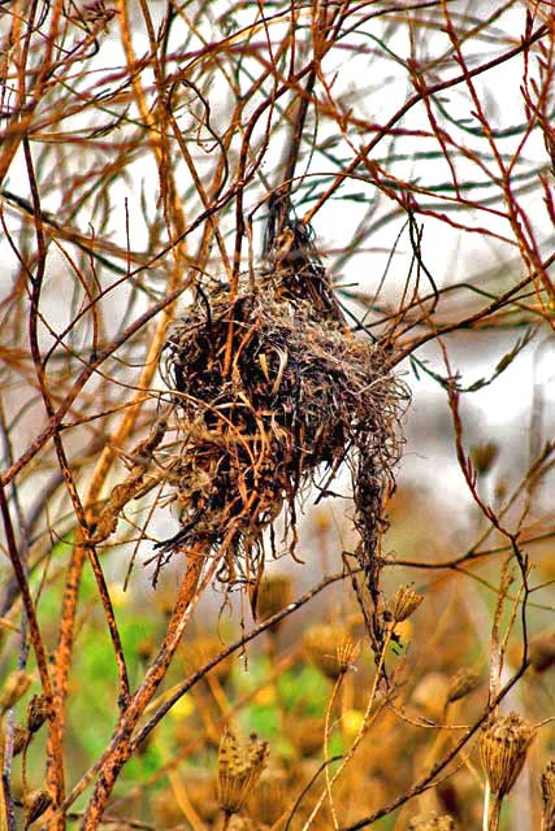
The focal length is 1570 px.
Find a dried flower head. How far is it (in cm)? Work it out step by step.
Position in the image: (239, 770)
Endpoints: (228, 813), (251, 734)
Apparent size = √((251 − 228)² + (813 − 734)²) = 82 px
True size ≈ 4.2 cm
Depth = focal length × true size / apparent size = 1570 × 4.2 / 82 = 80.4 cm
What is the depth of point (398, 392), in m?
0.813
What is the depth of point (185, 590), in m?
0.759
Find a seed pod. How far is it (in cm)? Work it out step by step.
Position in the image: (504, 751)
Endpoints: (495, 795), (512, 713)
Apparent size = √((512 − 495)² + (795 − 713)²) = 84 px
True size ≈ 4.0 cm
Depth = focal length × true size / apparent size = 1570 × 4.0 / 84 = 74.8 cm
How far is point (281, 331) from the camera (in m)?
0.780
